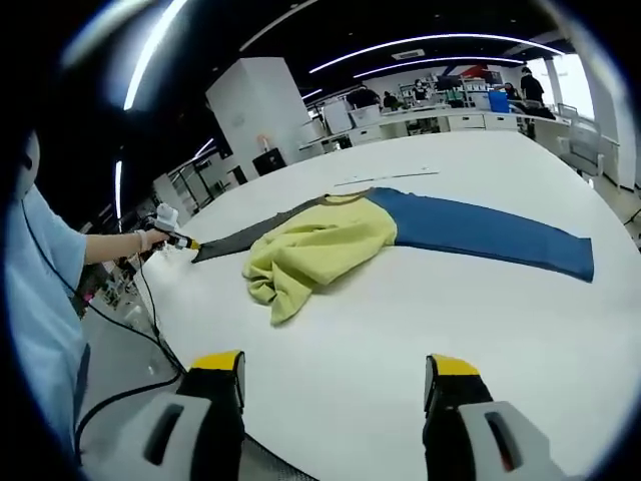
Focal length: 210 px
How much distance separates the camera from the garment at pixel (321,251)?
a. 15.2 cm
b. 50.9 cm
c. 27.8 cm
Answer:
c. 27.8 cm
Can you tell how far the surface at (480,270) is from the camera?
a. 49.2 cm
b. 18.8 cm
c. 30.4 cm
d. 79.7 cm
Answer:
b. 18.8 cm
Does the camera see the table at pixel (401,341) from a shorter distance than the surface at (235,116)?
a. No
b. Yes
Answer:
b. Yes
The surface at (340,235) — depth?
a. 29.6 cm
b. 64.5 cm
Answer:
a. 29.6 cm
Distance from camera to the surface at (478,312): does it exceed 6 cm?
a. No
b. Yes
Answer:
b. Yes
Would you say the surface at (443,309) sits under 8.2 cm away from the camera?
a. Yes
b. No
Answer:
b. No
